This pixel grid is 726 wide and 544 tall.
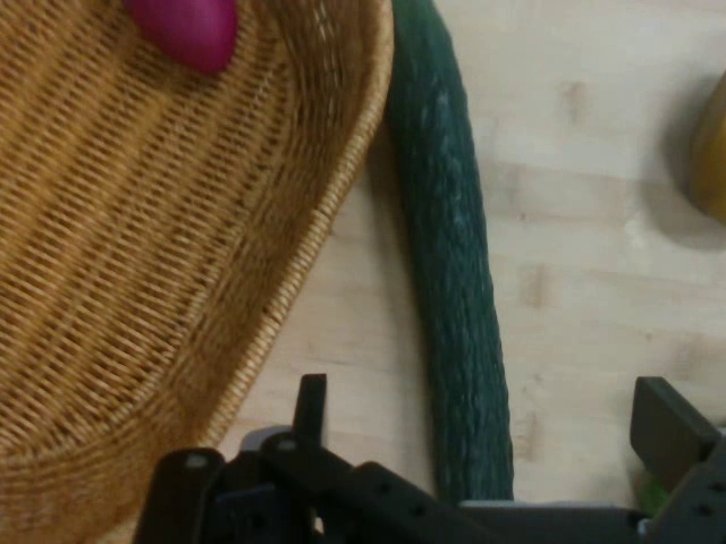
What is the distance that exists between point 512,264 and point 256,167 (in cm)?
13.4

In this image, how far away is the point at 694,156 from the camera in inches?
12.72

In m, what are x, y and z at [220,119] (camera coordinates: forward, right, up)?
(0.342, -0.071, 0.076)

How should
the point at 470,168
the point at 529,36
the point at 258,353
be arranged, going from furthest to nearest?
the point at 529,36 > the point at 470,168 > the point at 258,353

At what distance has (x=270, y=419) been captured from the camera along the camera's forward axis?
0.32m

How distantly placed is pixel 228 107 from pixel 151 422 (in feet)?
0.51

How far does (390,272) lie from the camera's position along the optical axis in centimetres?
33.3

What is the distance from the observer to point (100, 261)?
0.33 meters

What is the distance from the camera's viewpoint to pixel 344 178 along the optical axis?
264 mm

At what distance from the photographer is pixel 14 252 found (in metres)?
0.33

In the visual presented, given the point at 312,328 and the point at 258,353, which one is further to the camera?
the point at 312,328

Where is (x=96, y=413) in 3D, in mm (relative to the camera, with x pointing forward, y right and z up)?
(314, -121, -65)

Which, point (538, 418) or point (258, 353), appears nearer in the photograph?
point (258, 353)

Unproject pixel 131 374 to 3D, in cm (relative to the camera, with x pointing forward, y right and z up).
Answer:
(31.8, -10.7, -4.8)

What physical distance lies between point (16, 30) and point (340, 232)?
0.19 meters

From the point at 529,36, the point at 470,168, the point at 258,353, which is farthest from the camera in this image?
the point at 529,36

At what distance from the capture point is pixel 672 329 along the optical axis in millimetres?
331

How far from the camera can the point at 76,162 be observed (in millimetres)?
336

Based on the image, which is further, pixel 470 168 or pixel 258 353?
pixel 470 168

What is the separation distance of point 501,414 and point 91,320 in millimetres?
193

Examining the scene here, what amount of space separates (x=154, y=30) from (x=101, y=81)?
46 mm

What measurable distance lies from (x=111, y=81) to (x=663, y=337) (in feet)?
0.97

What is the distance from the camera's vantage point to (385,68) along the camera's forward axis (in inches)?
11.11
